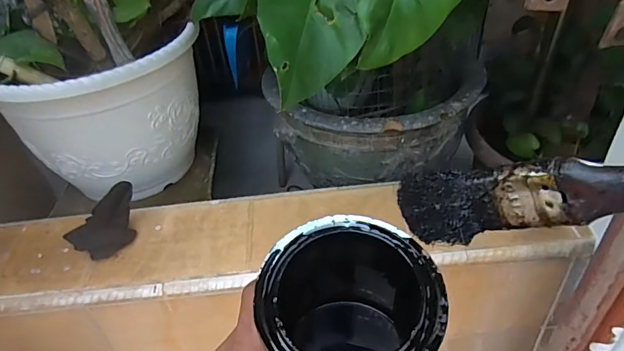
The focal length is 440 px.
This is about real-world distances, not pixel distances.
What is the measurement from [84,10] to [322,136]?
1.462ft

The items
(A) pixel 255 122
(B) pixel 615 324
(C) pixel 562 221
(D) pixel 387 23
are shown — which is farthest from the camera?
(A) pixel 255 122

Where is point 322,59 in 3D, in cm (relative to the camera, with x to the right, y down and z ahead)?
(1.2, -13.2, 49.6)

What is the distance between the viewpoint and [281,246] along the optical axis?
0.832ft

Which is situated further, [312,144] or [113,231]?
[312,144]

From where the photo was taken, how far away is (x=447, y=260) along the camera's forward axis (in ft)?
2.097

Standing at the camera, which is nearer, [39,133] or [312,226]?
[312,226]

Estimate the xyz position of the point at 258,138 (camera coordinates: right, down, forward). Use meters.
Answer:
(-0.160, -0.111, 1.312)

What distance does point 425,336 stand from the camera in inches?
8.47

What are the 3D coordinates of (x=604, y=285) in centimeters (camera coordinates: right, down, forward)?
(34.2, 12.9, 51.0)

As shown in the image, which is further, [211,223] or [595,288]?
[211,223]

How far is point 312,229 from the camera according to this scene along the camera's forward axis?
0.259 m

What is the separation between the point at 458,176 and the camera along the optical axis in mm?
174

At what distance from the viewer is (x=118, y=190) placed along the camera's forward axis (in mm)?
687

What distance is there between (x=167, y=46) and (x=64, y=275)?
39.3 cm

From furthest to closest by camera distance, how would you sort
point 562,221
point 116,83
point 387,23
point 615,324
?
point 116,83 > point 615,324 > point 387,23 > point 562,221

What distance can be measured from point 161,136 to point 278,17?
15.39 inches

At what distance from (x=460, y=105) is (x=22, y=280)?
2.538 feet

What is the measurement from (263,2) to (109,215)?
1.332 ft

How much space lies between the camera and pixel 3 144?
0.956 metres

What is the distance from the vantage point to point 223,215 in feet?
2.426

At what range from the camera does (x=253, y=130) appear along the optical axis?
1307 millimetres

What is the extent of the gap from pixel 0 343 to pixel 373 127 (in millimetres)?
702
